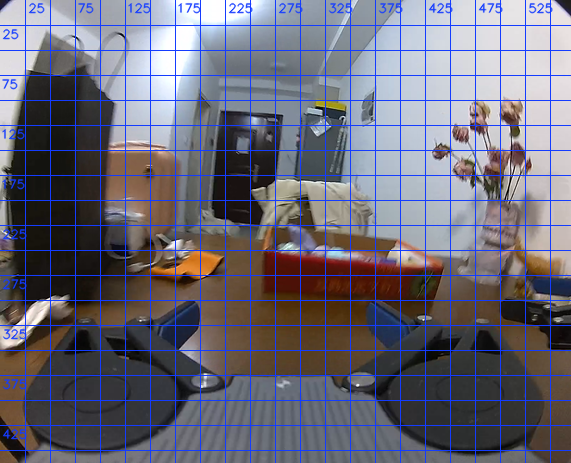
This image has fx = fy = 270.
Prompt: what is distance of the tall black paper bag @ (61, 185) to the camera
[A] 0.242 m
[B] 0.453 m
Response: [A] 0.242 m

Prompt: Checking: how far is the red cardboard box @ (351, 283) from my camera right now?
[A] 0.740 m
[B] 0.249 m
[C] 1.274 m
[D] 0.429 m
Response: [D] 0.429 m

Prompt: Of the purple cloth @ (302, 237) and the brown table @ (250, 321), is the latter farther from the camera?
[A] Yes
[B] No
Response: [B] No

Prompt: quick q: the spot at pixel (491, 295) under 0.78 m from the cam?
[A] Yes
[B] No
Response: [A] Yes

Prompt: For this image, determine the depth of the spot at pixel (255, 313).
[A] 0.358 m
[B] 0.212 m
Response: [A] 0.358 m

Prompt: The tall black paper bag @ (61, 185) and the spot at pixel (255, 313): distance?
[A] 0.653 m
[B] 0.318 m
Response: [B] 0.318 m

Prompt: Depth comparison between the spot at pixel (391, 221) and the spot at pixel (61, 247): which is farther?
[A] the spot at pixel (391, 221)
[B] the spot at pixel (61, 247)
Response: [A] the spot at pixel (391, 221)

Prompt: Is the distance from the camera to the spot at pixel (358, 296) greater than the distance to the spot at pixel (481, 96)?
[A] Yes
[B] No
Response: [B] No

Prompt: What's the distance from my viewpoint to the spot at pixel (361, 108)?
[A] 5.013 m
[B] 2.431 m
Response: [B] 2.431 m

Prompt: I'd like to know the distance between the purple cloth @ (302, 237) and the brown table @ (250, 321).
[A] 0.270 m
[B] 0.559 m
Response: [A] 0.270 m

